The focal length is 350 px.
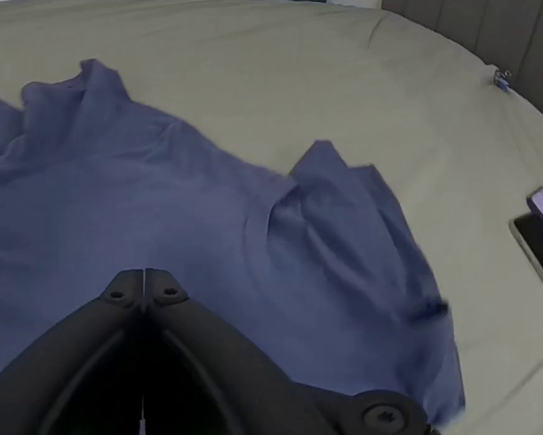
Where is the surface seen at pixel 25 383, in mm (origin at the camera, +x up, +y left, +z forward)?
(-35, 42, 53)

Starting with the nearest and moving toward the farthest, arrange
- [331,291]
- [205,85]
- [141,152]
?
[331,291] < [141,152] < [205,85]

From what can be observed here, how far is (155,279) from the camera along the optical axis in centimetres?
10.2

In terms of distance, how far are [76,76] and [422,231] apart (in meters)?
0.483

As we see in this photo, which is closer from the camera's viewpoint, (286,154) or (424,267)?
(424,267)

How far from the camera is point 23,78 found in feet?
1.286

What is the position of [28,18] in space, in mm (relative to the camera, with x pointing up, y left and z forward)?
(439, 530, 563)

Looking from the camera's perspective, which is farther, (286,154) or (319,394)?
(286,154)

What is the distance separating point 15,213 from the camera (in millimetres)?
249

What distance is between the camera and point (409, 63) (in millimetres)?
632

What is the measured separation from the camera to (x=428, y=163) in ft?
1.418

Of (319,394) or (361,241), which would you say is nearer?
(319,394)

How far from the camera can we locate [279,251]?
0.966 feet

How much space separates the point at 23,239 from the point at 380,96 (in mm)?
511

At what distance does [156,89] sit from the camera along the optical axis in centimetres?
43.1

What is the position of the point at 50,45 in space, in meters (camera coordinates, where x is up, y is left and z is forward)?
(0.296, 0.379, 0.476)

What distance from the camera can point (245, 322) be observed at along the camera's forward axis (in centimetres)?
25.0

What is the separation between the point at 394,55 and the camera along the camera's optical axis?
652 millimetres

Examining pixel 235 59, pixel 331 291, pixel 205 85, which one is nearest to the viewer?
pixel 331 291

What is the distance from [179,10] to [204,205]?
0.616 metres

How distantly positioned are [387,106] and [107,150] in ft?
1.307

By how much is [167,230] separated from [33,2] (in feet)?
2.774

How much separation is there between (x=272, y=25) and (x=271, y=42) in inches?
4.29
